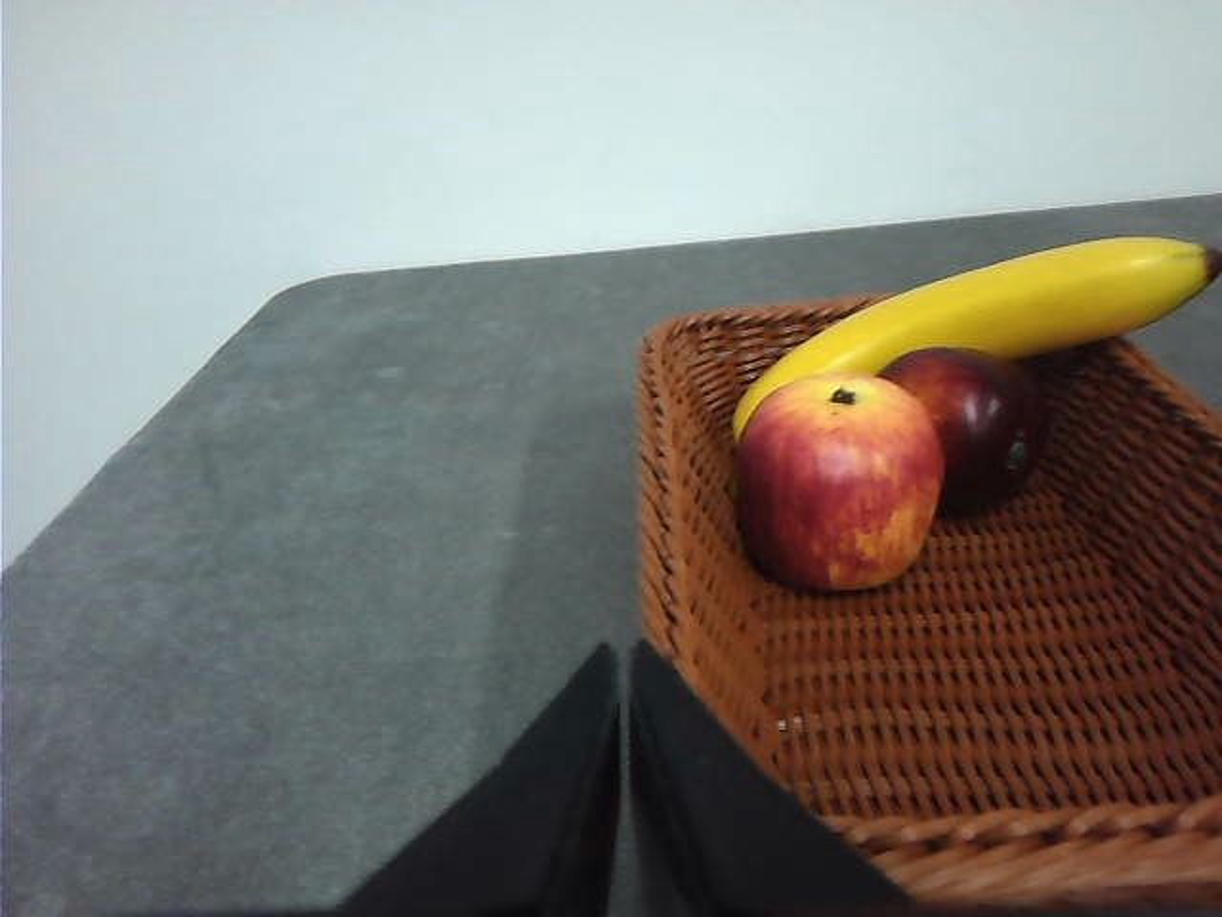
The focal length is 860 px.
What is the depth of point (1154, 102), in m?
0.656
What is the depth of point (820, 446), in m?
0.278
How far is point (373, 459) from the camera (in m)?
0.447
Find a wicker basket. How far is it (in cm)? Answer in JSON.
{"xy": [999, 717], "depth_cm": 26.0}
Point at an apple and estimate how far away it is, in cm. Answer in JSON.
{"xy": [837, 459], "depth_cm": 27.5}
